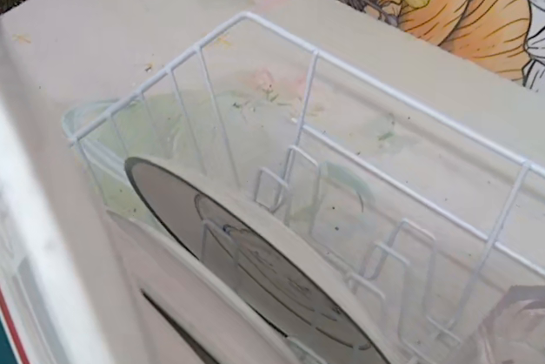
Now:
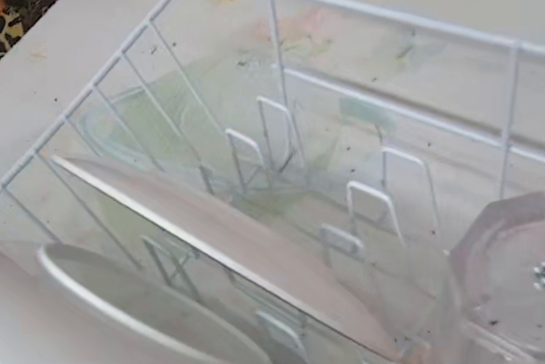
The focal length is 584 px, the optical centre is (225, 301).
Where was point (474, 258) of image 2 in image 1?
[497, 328]
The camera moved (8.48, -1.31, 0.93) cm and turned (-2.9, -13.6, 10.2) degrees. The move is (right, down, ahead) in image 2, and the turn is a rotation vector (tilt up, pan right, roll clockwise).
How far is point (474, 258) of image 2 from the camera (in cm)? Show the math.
In image 1: (497, 328)
Lens distortion: small
Corrected for the turn = (497, 328) rotated by (2.9, 13.6, -10.2) degrees = (688, 230)
Disparity in x = 688 − 474 = 214 px
Pixels from centre = 688 − 225 = 463 px
Depth = (focal length × move right − pixels from centre × move ahead) ÷ disparity = (584 × 8.48 − 463 × 0.93) ÷ 214 = (4952.32 − 430.59) ÷ 214 = 4521.73 ÷ 214 = 21.1 cm
